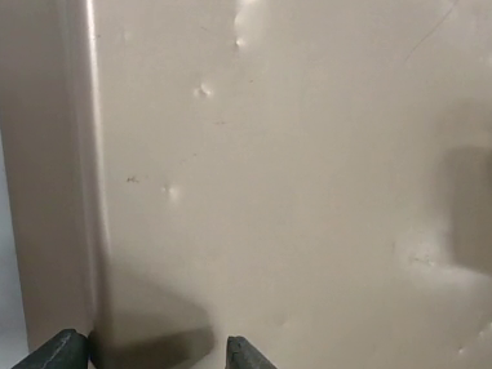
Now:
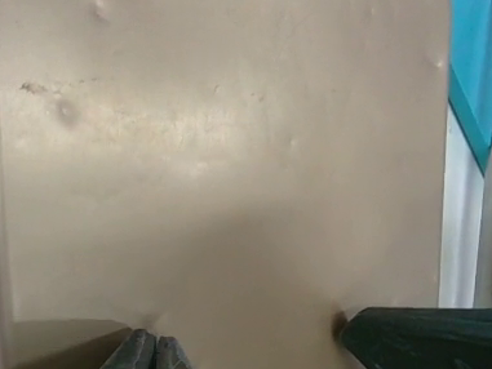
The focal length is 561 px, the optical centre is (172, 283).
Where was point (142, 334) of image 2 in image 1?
moved
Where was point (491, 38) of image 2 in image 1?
hidden
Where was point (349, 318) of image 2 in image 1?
moved
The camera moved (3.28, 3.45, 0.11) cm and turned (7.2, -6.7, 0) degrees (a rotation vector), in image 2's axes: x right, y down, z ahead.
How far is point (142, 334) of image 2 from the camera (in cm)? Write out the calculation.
Same point in image 1: it moved, so can't triangulate
Depth by eye ≈ 13.9 cm
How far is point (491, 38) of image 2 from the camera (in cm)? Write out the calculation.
Same point in image 1: hidden, so can't triangulate
Depth by eye ≈ 34.2 cm
